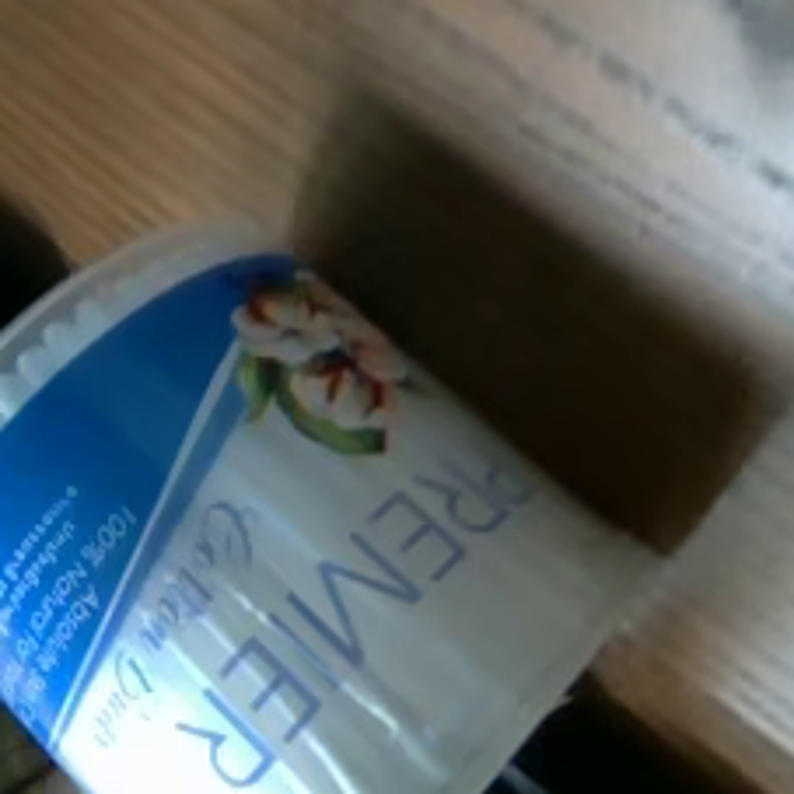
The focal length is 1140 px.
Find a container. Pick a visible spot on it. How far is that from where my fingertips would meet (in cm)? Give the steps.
Where the fingertips would meet: at (504, 726), depth ≈ 9.5 cm
Container: at (281, 596), depth ≈ 13.3 cm
Ahead = object depth − fingertip depth = 13.3 − 9.5 = 3.8 cm
Right of the fingertips ≈ -2.6 cm
Down from the fingertips ≈ -0.1 cm
Distance = √(ahead² + right² + down²) = √(3.8² + (-2.6)² + (-0.1)²) = 4.6 cm
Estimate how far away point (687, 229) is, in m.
0.145
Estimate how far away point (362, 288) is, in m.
0.189
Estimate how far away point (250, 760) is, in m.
0.130
